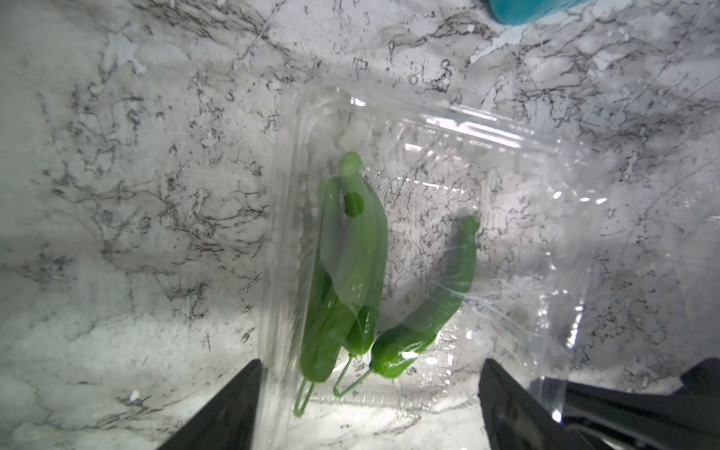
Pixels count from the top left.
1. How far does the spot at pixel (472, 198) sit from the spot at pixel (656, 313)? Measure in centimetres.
17.0 cm
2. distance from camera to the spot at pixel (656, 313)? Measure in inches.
7.4 in
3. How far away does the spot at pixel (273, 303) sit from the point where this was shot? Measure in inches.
5.8 in
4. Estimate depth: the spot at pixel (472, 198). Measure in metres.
0.159 m
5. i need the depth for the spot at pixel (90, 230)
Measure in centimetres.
13.1 cm
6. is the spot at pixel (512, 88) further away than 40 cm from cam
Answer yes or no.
no
